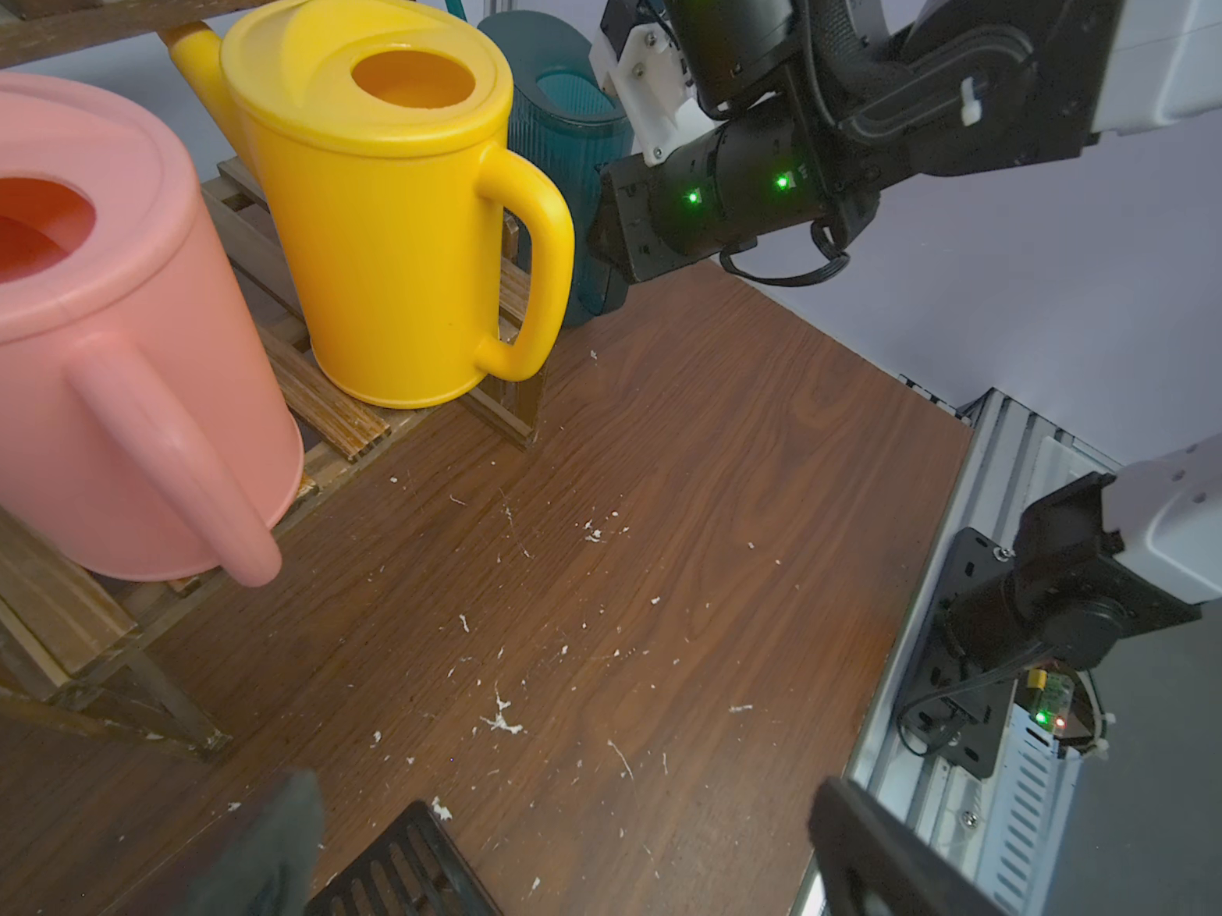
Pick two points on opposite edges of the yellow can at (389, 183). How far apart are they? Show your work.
True size ≈ 9.5 cm
Endpoints: (280, 236), (506, 127)
Size in pixels = √((506 − 280)² + (236 − 127)²) = 251 px
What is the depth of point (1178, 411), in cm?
49.5
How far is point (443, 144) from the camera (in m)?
0.177
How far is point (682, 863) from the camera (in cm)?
32.2
